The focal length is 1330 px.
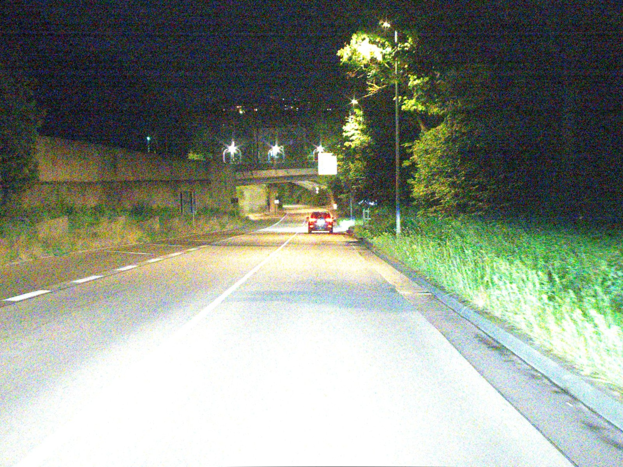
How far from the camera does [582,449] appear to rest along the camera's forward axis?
857cm

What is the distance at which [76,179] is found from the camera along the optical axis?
6260 centimetres

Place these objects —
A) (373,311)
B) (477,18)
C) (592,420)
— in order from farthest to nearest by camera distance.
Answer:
1. (477,18)
2. (373,311)
3. (592,420)

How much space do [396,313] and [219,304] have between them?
10.2ft

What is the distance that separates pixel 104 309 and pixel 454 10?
49.7ft

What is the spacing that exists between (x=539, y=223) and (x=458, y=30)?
736 cm

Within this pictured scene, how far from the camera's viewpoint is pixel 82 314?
63.7 ft

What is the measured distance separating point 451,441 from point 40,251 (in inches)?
1291

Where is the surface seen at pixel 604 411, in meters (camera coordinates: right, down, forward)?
(2.19, 1.32, 9.94)

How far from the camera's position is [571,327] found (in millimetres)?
13326

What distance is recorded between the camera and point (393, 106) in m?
58.3

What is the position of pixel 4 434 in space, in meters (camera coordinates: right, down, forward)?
(-2.09, 1.36, 9.12)

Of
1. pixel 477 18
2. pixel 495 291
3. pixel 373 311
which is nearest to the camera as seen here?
pixel 495 291

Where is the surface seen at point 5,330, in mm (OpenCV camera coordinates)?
(-3885, 1219, 16993)

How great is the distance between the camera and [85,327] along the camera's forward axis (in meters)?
17.4

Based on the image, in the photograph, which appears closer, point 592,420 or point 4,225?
point 592,420

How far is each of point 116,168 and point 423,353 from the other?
62.0 meters

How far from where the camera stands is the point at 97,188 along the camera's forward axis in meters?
67.5

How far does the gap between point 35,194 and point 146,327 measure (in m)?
28.4

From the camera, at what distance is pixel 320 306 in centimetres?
2163

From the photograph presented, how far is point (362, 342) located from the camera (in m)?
15.7

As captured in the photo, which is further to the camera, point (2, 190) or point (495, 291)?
point (2, 190)

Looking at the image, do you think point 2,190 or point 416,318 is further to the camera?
point 2,190
